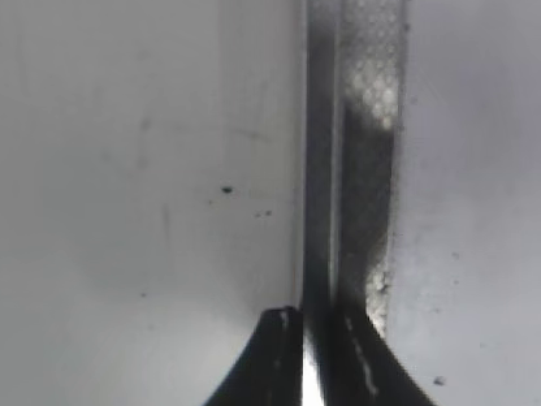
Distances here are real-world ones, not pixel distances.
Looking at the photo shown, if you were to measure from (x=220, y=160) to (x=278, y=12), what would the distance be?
0.027 meters

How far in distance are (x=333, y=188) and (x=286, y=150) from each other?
0.011 m

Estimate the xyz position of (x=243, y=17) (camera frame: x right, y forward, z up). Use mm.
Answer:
(-4, 103, 30)

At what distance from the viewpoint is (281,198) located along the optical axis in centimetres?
11.3

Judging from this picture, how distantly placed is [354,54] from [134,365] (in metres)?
0.070

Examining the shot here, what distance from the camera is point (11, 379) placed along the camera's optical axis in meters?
0.123

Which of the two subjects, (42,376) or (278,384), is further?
(42,376)

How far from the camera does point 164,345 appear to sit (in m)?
0.122

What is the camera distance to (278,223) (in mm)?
114

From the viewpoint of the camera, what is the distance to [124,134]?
108mm

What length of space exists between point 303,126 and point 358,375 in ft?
0.137

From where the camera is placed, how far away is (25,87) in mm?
105

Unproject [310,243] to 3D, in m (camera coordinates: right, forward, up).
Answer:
(0.007, 0.115, -0.007)

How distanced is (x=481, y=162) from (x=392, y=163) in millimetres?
16

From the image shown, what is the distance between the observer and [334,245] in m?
0.116

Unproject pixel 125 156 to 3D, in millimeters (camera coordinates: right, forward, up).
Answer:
(-25, 110, 8)

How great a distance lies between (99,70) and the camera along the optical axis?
4.11 inches

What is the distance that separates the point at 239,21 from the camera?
0.103 metres
